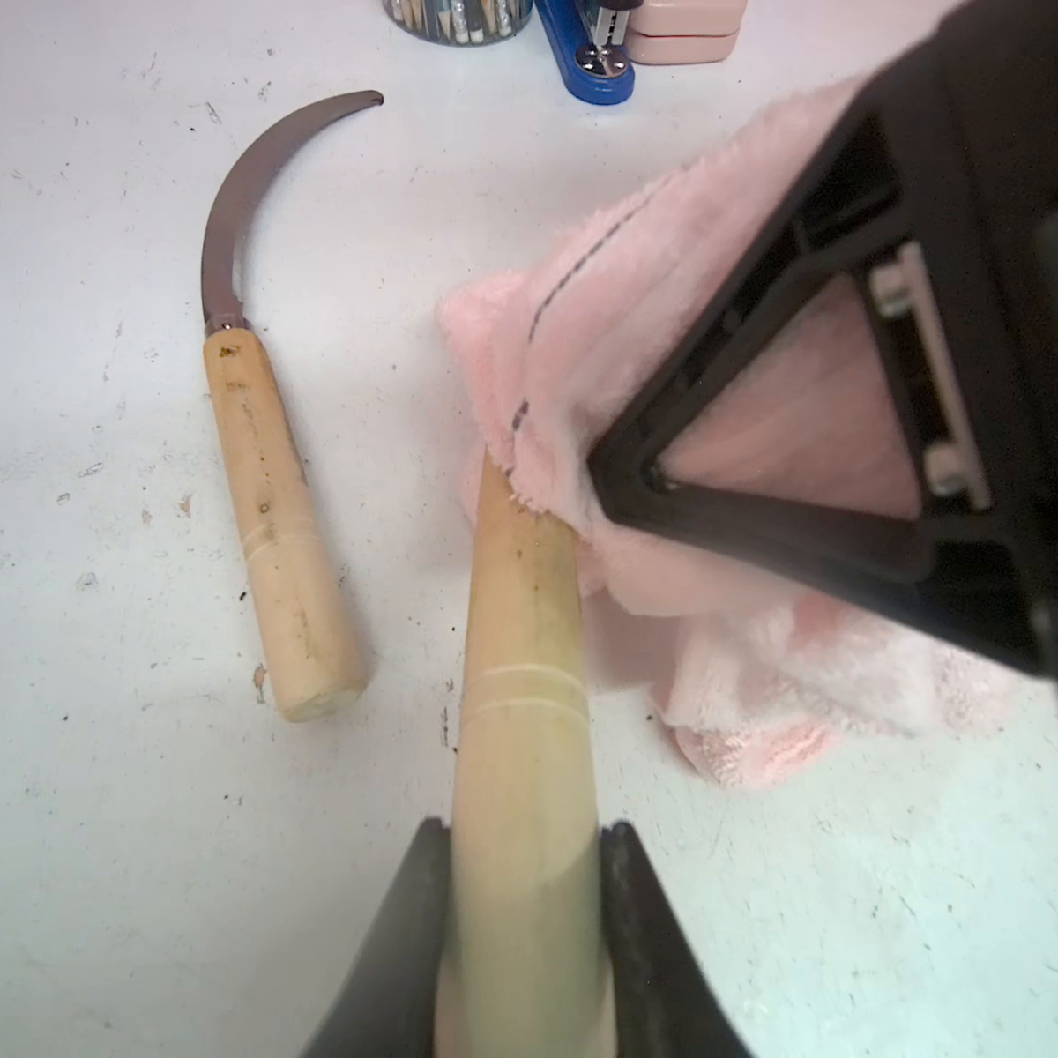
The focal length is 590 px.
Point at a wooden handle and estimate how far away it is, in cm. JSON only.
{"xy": [313, 659], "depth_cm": 15.6}
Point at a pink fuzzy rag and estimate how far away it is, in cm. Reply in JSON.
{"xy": [795, 666], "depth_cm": 11.2}
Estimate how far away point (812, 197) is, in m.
0.08
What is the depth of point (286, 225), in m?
0.25
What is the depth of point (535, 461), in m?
0.13
